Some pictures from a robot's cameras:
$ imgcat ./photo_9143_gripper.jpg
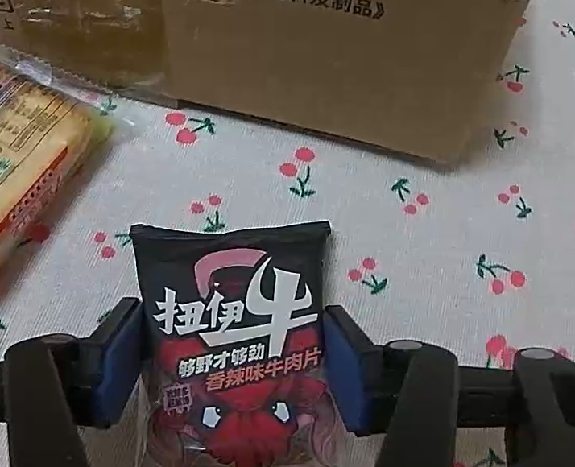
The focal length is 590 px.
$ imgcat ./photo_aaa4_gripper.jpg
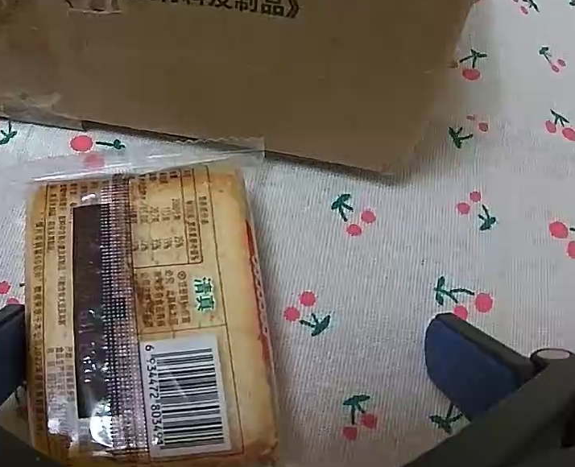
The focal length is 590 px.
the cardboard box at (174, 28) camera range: 12.9cm
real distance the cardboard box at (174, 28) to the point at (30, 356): 8.1cm
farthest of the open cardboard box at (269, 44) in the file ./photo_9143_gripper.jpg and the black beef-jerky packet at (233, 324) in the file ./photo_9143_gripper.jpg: the open cardboard box
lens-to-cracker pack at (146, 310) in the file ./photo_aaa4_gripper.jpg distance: 13.4cm
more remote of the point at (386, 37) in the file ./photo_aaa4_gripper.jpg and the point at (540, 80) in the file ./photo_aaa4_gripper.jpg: the point at (540, 80) in the file ./photo_aaa4_gripper.jpg
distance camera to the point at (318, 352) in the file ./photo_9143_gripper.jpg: 13.7cm
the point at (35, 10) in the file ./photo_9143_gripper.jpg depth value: 17.3cm
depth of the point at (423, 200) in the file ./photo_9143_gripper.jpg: 19.7cm
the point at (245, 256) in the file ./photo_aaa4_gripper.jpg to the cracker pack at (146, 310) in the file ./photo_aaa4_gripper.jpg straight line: 2.6cm
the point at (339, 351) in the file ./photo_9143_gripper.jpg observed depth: 11.7cm
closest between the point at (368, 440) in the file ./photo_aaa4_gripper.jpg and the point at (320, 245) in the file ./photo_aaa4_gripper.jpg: the point at (368, 440) in the file ./photo_aaa4_gripper.jpg
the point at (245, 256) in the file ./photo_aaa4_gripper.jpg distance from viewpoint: 13.9cm
